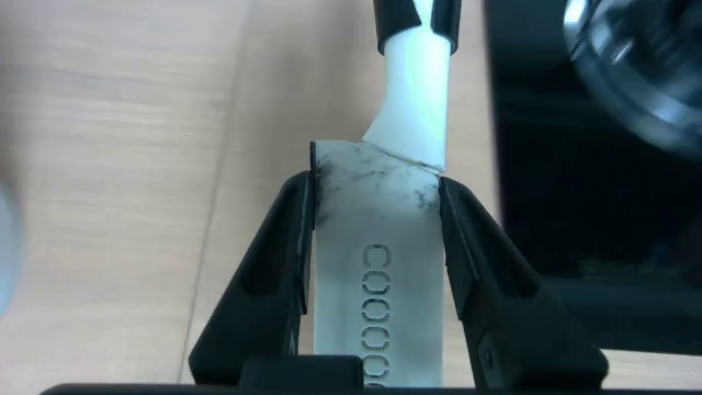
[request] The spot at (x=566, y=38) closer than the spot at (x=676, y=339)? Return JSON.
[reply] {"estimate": false}
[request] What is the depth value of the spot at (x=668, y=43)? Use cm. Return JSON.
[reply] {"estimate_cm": 27.2}
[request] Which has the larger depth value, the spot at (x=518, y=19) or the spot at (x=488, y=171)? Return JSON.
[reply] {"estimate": "spot at (x=518, y=19)"}
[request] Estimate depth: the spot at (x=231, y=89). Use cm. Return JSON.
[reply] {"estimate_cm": 27.4}
